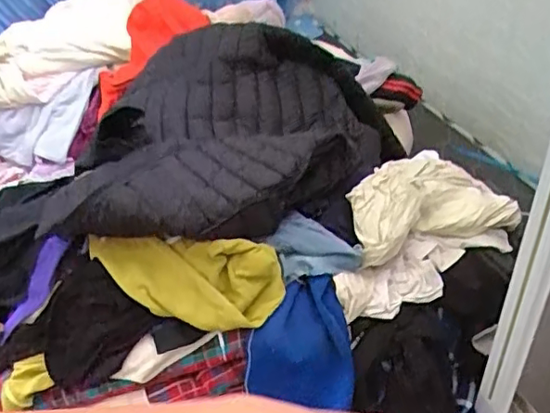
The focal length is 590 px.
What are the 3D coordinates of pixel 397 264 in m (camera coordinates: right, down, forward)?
(0.219, 0.105, 1.053)

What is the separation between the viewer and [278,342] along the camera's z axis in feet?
3.214

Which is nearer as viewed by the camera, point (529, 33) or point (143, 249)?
point (143, 249)

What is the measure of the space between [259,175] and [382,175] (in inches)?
10.37

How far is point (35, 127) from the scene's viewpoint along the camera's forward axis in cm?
171.1

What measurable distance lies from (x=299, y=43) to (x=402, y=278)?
0.580 metres

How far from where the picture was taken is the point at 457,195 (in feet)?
3.810

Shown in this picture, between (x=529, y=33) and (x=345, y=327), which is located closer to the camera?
(x=345, y=327)

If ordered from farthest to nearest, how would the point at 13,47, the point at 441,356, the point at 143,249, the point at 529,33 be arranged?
the point at 13,47, the point at 529,33, the point at 441,356, the point at 143,249

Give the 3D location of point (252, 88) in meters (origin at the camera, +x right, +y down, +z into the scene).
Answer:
(-0.044, -0.233, 1.163)

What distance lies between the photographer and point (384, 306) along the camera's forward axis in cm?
100.4

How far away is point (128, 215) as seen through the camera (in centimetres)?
91.0

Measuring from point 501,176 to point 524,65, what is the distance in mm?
302

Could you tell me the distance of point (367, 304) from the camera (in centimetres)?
100.0

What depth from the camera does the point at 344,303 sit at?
39.10 inches

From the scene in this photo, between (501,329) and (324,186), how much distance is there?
1.251 feet

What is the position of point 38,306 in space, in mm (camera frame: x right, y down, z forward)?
(-420, 178, 1042)

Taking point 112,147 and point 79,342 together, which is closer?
point 79,342

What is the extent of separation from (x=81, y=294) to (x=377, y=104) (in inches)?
33.12

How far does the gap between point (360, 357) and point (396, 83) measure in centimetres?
79.3

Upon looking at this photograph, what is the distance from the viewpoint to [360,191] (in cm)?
105.8

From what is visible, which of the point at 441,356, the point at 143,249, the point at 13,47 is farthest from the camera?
the point at 13,47

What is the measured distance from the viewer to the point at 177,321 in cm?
95.1
